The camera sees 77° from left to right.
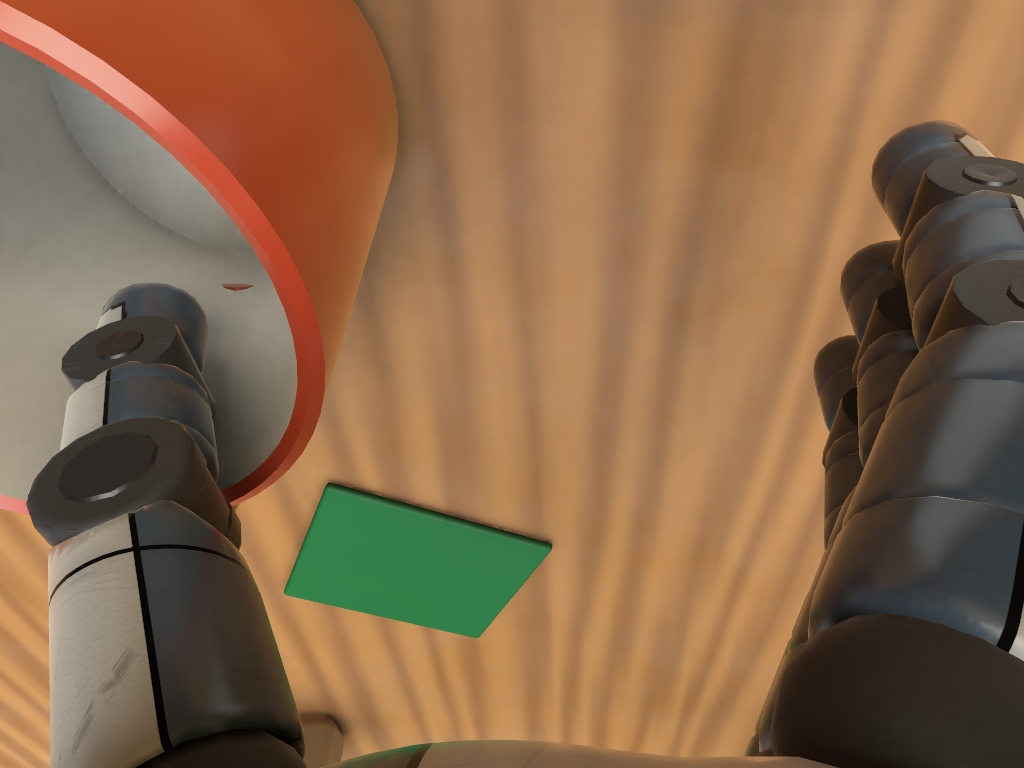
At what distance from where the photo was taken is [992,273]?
0.236ft

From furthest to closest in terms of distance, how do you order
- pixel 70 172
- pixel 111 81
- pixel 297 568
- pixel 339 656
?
pixel 339 656 → pixel 297 568 → pixel 70 172 → pixel 111 81

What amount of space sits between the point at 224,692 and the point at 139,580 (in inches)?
0.71

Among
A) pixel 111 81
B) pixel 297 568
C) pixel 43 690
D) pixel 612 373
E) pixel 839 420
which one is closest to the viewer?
pixel 111 81

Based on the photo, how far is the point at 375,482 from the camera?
25.5 cm

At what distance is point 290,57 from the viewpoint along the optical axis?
0.333ft

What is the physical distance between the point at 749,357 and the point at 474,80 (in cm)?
12.3

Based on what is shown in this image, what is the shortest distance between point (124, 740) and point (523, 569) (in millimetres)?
236

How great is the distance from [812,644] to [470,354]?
0.172 m

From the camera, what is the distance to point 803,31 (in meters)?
0.150

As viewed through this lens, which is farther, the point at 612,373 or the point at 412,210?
the point at 612,373

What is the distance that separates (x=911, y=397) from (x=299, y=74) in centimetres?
9.7

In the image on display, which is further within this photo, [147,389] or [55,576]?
[147,389]

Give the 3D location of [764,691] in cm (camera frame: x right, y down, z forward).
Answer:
(14.7, 17.9, 37.3)

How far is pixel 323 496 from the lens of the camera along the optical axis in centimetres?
25.5

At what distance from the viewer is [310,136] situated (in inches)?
3.82

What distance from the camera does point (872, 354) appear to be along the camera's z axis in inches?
4.15

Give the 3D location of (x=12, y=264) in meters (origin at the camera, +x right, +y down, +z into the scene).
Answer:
(-0.107, -0.026, 0.137)

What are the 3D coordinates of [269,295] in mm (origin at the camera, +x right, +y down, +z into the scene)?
(-62, -23, 165)

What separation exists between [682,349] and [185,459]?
0.525ft

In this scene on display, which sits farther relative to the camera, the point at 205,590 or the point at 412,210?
the point at 412,210

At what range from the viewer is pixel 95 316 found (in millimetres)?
146

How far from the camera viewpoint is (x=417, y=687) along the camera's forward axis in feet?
1.219
